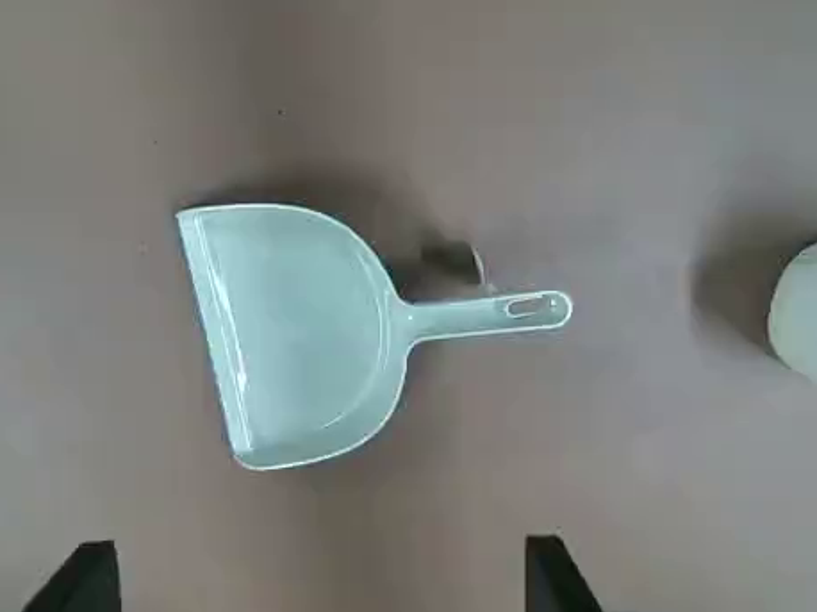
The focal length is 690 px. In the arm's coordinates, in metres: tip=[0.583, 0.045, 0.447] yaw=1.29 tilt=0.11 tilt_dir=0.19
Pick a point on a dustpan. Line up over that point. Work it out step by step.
Dustpan: at (311, 329)
Spot straight below the gripper: (332, 256)
Gap right in the image ≈ -0.018 m
Gap up in the image ≈ -0.063 m
Image right, in the arm's axes = (cos(yaw), sin(yaw)) = (cos(1.29), sin(1.29)) = (0.277, 0.961)
Image up, in the arm's axes = (-sin(yaw), cos(yaw)) = (-0.961, 0.277)
Move = gap right · image right + gap up · image up = -0.018 · (0.277, 0.961) + (-0.063) · (-0.961, 0.277) = (0.056, -0.035) m
New position = tip + move = (0.583, 0.045) + (0.056, -0.035) = (0.639, 0.010) m
Distance to move = √(0.056² + (-0.035)²) = 0.066 m
Lined up already (within 0.02 m)? 0.066 ≥ 0.02, so no
